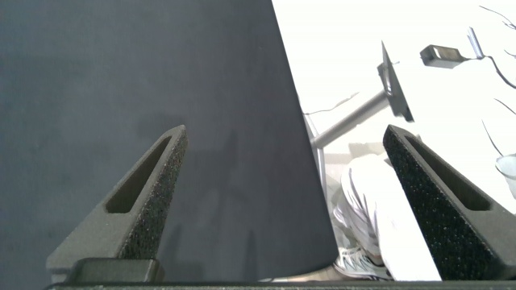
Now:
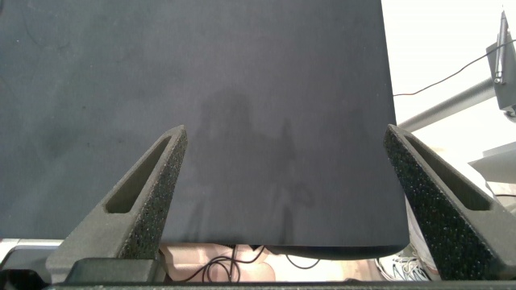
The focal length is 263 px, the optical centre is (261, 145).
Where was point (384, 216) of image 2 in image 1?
[316, 238]
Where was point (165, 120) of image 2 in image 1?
[98, 197]
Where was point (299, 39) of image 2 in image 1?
[218, 93]
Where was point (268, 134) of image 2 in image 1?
[204, 188]
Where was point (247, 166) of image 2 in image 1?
[188, 224]
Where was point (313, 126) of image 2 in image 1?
[243, 171]
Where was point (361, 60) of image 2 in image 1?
[276, 102]
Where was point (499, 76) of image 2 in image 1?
[389, 90]
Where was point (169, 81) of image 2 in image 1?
[96, 157]
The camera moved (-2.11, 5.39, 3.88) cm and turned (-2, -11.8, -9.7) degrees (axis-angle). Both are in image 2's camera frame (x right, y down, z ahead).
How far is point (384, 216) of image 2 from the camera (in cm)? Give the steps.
In image 1: (316, 238)
Lens distortion: small
With the camera's turn undone = (316, 238) rotated by (2, 11.8, 9.7) degrees = (357, 246)
Disparity in y = 246 - 216 = 30 px
Pixels from centre = 246 - 145 = 101 px
Depth = (focal length * move down - pixels from centre * move ahead) / disparity = (263 * 5.39 - 101 * 3.88) / 30 = (1417.57 - 391.88) / 30 = 1025.69 / 30 = 34.2 cm
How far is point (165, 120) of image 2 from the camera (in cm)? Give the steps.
In image 1: (98, 197)
Lens distortion: small
With the camera's turn undone = (98, 197) rotated by (2, 11.8, 9.7) degrees = (161, 162)
Disparity in y = 162 - 120 = 42 px
Pixels from centre = 162 - 145 = 17 px
Depth = (focal length * move down - pixels from centre * move ahead) / disparity = (263 * 5.39 - 17 * 3.88) / 42 = (1417.57 - 65.96) / 42 = 1351.61 / 42 = 32.2 cm
